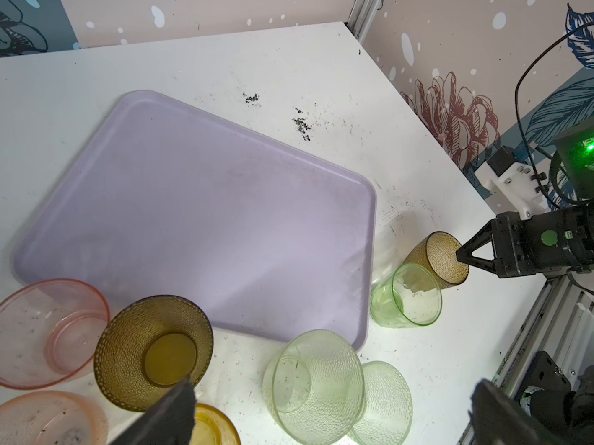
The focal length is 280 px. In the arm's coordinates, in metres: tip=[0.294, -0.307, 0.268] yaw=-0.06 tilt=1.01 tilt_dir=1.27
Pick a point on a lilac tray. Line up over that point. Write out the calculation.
Lilac tray: at (193, 209)
Spot straight below the gripper: (242, 398)
Gap right in the image ~ -0.091 m
Gap up in the image ~ 0.197 m
Image right, in the arm's axes = (cos(yaw), sin(yaw)) = (cos(-0.06), sin(-0.06)) = (0.998, -0.060)
Image up, in the arm's axes = (-sin(yaw), cos(yaw)) = (0.060, 0.998)
Move = gap right * image right + gap up * image up = -0.091 * (0.998, -0.060) + 0.197 * (0.060, 0.998) = (-0.079, 0.202) m
Target = tip + move = (0.294, -0.307) + (-0.079, 0.202) = (0.215, -0.105) m
Length of the move = sqrt((-0.079)**2 + 0.202**2) = 0.217 m
Lined up already (within 0.02 m)? 0.217 >= 0.02, so no
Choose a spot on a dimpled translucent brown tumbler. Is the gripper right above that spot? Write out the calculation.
Dimpled translucent brown tumbler: at (433, 253)
Spot straight below the gripper: (242, 398)
Gap right in the image ~ 0.218 m
Gap up in the image ~ 0.160 m
Image right, in the arm's axes = (cos(yaw), sin(yaw)) = (cos(-0.06), sin(-0.06)) = (0.998, -0.060)
Image up, in the arm's axes = (-sin(yaw), cos(yaw)) = (0.060, 0.998)
Move = gap right * image right + gap up * image up = 0.218 * (0.998, -0.060) + 0.160 * (0.060, 0.998) = (0.227, 0.147) m
Target = tip + move = (0.294, -0.307) + (0.227, 0.147) = (0.521, -0.160) m
Length of the move = sqrt(0.227**2 + 0.147**2) = 0.270 m
Lined up (within 0.02 m)? 0.270 >= 0.02, so no
